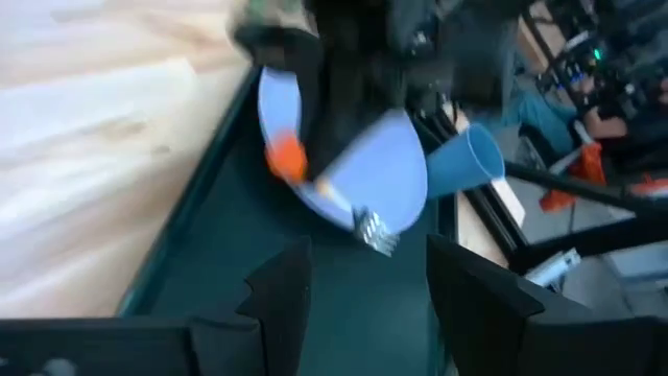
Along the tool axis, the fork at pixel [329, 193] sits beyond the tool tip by 252 mm.
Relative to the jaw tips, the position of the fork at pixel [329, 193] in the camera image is higher.
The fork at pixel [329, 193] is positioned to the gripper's left.
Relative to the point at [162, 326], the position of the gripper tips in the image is higher.
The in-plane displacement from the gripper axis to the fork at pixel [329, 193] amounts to 20 mm left and 74 mm down.
